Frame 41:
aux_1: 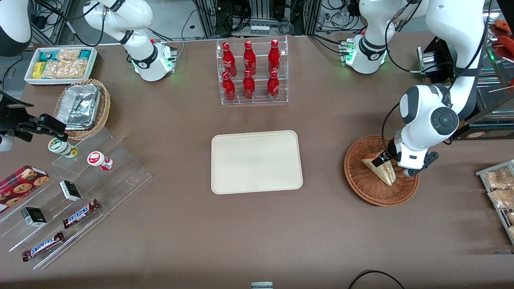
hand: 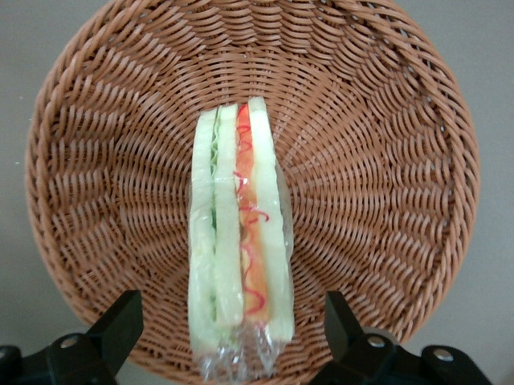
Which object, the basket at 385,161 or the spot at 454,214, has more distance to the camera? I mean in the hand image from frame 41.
the basket at 385,161
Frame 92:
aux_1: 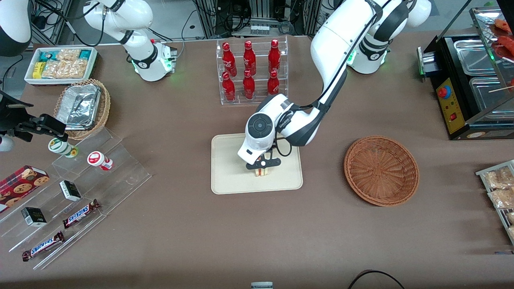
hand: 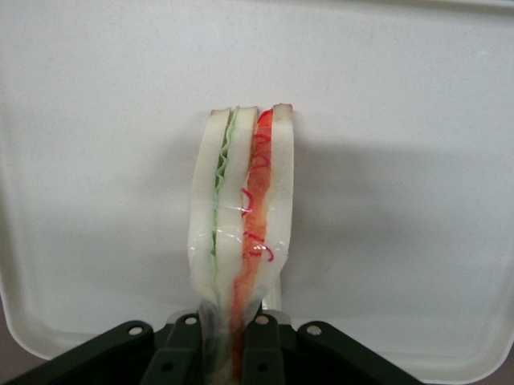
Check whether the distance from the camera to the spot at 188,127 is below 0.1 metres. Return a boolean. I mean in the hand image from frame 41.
false
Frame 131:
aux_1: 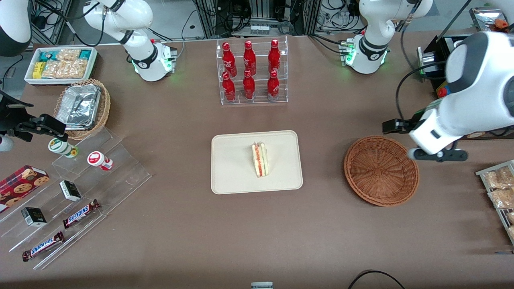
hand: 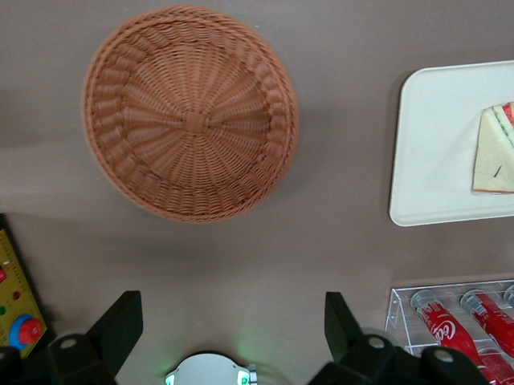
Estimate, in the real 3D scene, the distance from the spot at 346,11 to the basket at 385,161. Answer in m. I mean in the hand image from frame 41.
0.109 metres
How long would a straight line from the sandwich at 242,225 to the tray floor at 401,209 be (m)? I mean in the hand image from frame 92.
0.129 metres
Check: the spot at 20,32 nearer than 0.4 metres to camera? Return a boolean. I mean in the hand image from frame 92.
true
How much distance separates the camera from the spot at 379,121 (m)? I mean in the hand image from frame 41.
0.232 metres
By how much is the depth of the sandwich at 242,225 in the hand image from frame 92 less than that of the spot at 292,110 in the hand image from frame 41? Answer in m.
0.096 metres
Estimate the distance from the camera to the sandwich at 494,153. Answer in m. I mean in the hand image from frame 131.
0.515 metres
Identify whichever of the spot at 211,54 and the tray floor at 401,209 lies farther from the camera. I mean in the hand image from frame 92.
the tray floor at 401,209
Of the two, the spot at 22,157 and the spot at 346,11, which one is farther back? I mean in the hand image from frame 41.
the spot at 22,157
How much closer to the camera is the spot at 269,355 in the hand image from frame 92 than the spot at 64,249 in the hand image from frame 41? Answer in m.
0.130 metres
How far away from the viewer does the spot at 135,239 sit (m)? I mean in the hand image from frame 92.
0.216 metres
